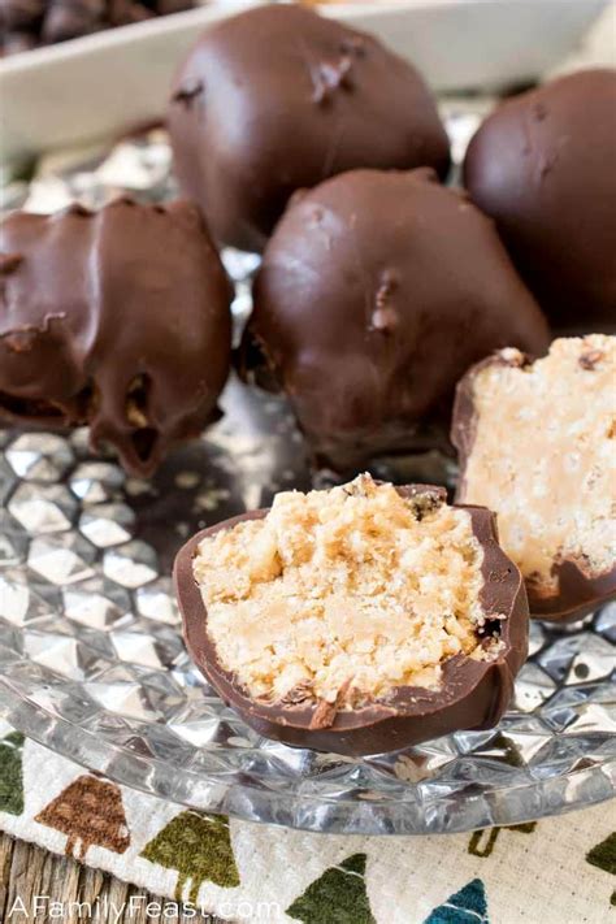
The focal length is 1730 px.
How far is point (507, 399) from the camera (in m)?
0.206
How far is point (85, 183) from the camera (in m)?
0.283
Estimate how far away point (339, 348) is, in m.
0.210
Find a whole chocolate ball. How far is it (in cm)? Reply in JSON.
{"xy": [381, 309], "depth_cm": 20.8}
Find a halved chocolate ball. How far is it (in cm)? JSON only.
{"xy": [356, 616], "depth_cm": 18.3}
